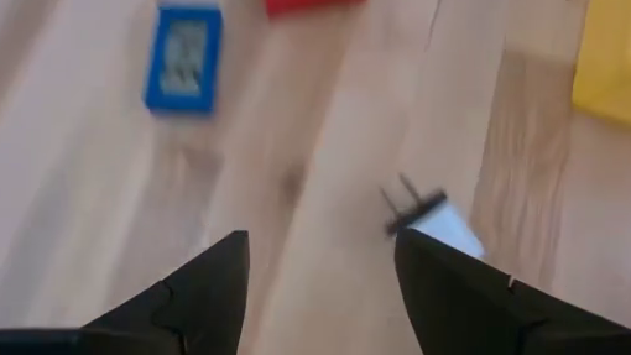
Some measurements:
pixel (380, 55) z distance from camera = 24 cm
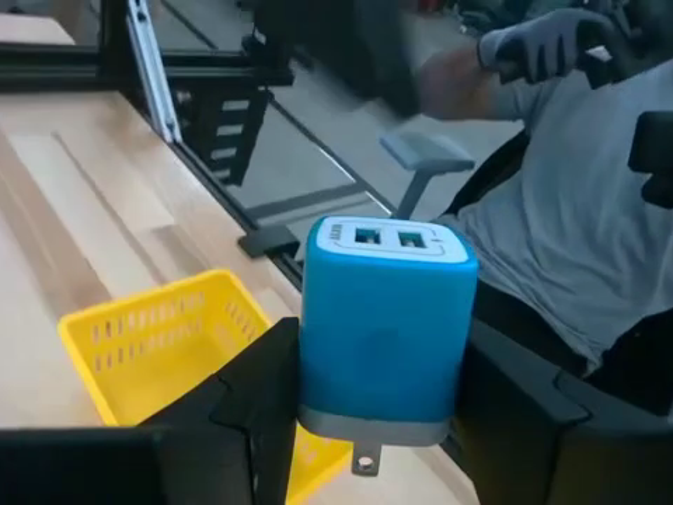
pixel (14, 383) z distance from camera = 27 cm
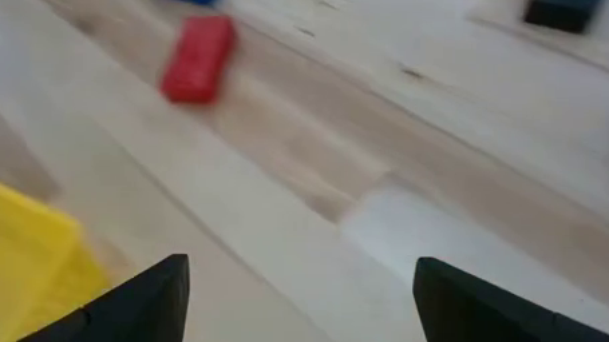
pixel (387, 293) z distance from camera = 20 cm
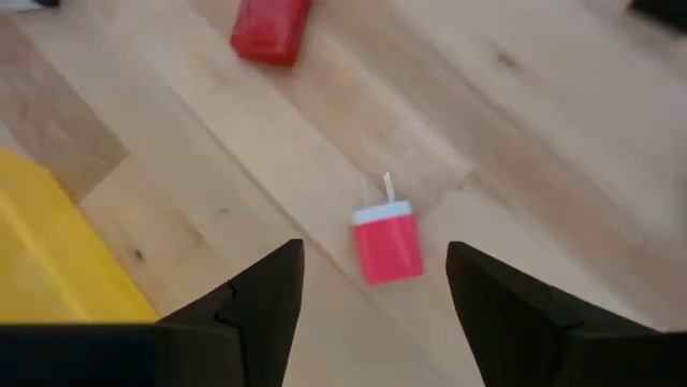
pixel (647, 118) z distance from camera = 18 cm
